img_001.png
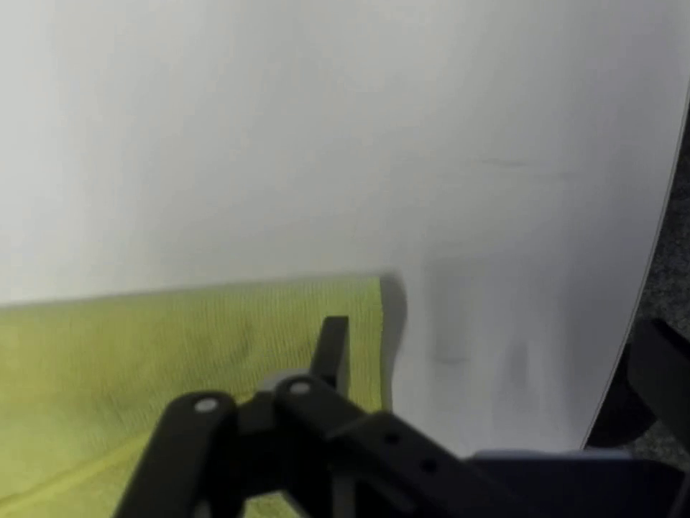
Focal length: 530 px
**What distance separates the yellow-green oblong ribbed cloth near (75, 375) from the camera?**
23.9 centimeters

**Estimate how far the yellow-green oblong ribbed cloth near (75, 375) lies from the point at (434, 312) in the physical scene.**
15.8 centimeters

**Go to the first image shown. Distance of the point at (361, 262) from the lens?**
22.8 centimeters

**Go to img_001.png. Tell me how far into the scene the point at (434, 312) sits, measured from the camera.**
23.0 centimeters

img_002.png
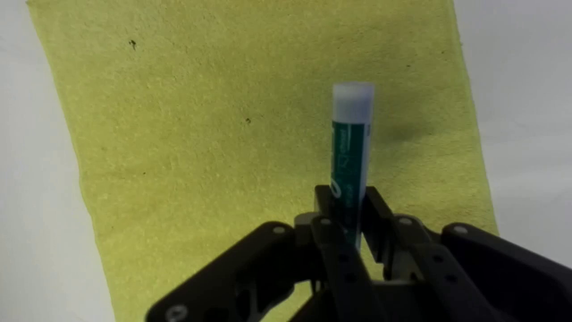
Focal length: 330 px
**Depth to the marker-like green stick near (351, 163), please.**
14.8 centimeters

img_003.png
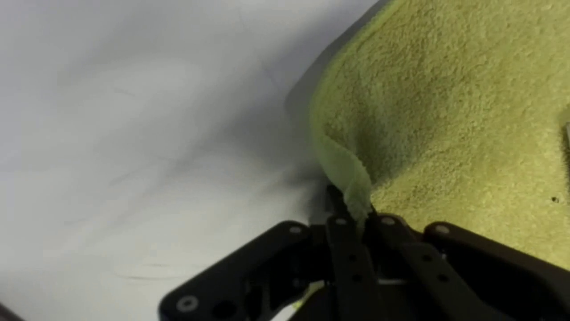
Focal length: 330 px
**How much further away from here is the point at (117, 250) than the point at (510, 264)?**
8.4 centimeters

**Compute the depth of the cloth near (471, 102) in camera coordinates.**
16.0 centimeters

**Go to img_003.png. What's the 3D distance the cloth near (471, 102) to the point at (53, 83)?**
19.9 centimeters

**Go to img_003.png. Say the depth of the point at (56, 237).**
18.0 centimeters

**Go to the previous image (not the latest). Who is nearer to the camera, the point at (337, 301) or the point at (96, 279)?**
the point at (337, 301)

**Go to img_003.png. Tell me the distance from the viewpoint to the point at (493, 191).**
17.6 centimeters

